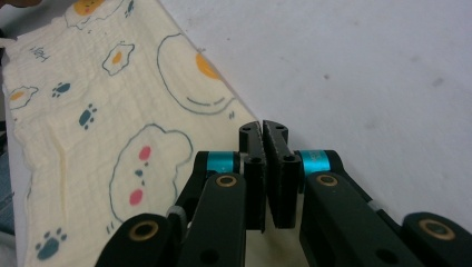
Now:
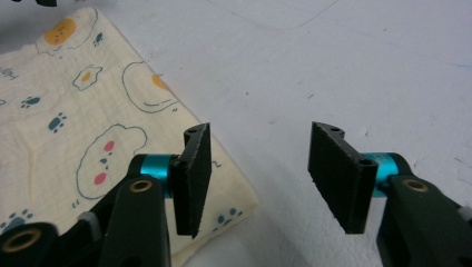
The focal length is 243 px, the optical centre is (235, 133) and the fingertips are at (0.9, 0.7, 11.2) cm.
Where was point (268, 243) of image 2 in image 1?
out of view
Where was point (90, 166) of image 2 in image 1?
[124, 178]
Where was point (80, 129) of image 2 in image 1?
[112, 126]
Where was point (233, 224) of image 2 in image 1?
out of view
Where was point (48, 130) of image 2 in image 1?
[79, 126]
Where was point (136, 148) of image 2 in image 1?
[179, 161]
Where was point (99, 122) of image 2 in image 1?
[132, 119]
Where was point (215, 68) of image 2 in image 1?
[277, 38]
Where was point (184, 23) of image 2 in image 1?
out of view
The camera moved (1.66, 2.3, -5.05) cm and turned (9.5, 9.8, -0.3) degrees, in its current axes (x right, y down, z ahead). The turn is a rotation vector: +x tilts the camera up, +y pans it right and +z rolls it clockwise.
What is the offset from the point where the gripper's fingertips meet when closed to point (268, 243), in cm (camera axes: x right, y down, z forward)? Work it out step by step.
In image 1: out of view, so can't triangulate
Depth ≈ 11.8 cm
Right of the camera = (x - centre x) · depth / focal length = (268 - 235) · 11.8 / 243 = 1.6 cm
Down from the camera = (y - centre y) · depth / focal length = (243 - 133) · 11.8 / 243 = 5.3 cm
Offset = (right, down, depth) - fingertips = (1.6, 5.3, 11.8) - (0.9, 0.7, 11.2) = (0.7, 4.6, 0.6) cm
If I closed now, would that point be between the fingertips? no
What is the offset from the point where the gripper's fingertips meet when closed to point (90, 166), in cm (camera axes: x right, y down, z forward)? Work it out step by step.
In image 1: (124, 178)
Lens distortion: small
Without the rotation = (124, 178) rotated by (-9.5, -9.8, 0.3) degrees = (61, 228)
Shift in y = 228 - 166 = 62 px
Pixels from centre = 228 - 133 = 95 px
Depth = (focal length · move down - pixels from centre · move ahead) / shift = (243 · 2.3 - 95 · (-5.05)) / 62 = (558.9 - (-479.75)) / 62 = 1038.65 / 62 = 16.8 cm
Right of the camera = (x - centre x) · depth / focal length = (90 - 235) · 16.8 / 243 = -10.0 cm
Down from the camera = (y - centre y) · depth / focal length = (166 - 133) · 16.8 / 243 = 2.3 cm
Offset = (right, down, depth) - fingertips = (-10.0, 2.3, 16.8) - (0.9, 0.7, 11.2) = (-10.9, 1.6, 5.6) cm
If I closed now, would that point be between the fingertips? no
